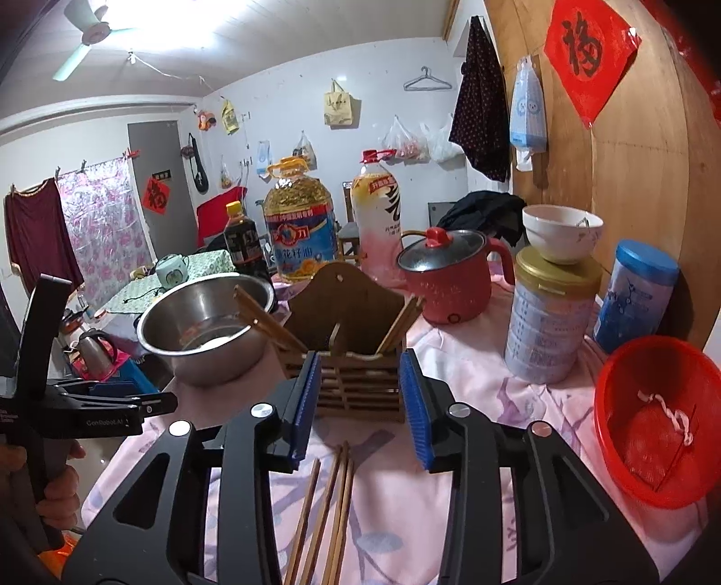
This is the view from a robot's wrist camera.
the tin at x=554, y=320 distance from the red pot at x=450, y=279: 7 inches.
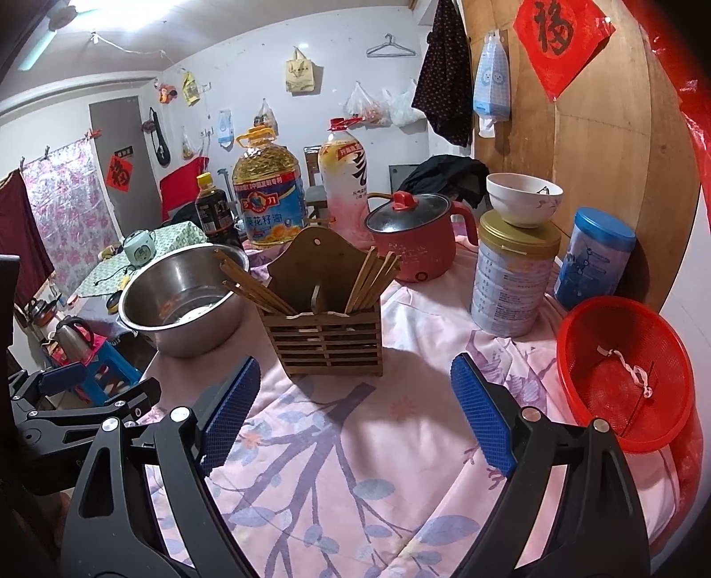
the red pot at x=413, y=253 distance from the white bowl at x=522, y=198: 9 inches.
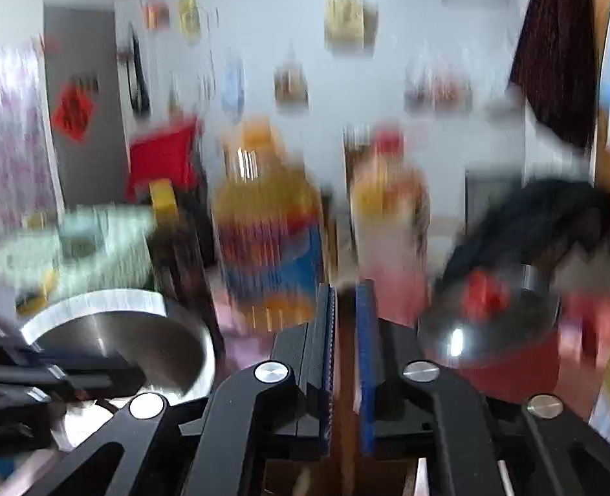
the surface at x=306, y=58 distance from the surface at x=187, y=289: 88 inches.
